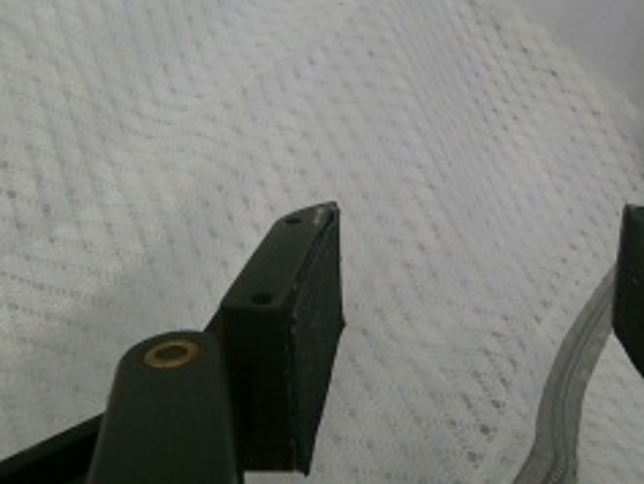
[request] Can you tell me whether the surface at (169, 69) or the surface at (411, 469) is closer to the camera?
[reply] the surface at (411, 469)
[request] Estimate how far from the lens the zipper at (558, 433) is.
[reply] 156 millimeters
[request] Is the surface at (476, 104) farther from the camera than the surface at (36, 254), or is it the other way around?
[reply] the surface at (476, 104)
